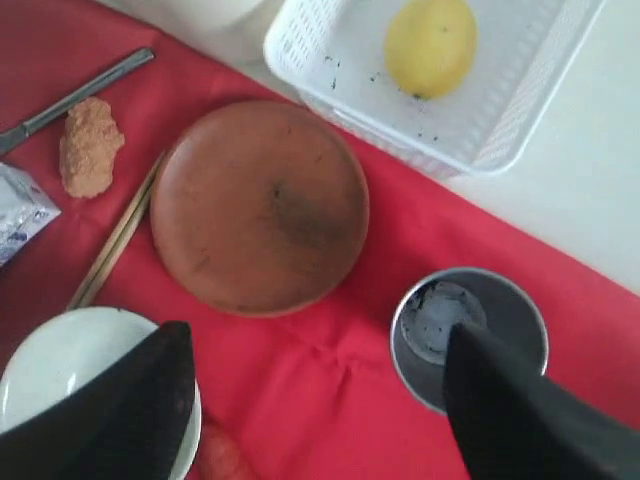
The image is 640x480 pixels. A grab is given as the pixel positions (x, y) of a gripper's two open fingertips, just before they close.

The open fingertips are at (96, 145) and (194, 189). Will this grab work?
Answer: No

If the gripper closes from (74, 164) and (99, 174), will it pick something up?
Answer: No

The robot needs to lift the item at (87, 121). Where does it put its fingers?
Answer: [[54, 138], [132, 161]]

